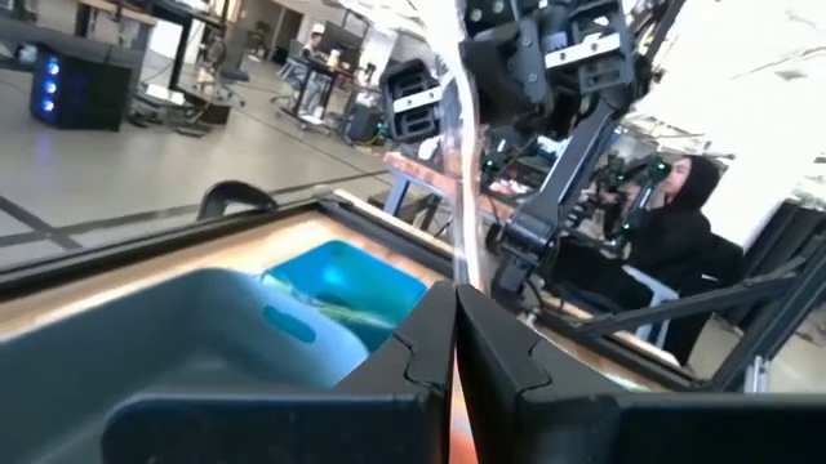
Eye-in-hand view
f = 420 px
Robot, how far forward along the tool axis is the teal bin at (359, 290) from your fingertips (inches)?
About 13.9 in.
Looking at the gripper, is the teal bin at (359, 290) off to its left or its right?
Left.
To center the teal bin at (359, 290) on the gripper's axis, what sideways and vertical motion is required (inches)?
3.1 in to the left, 7.0 in down.
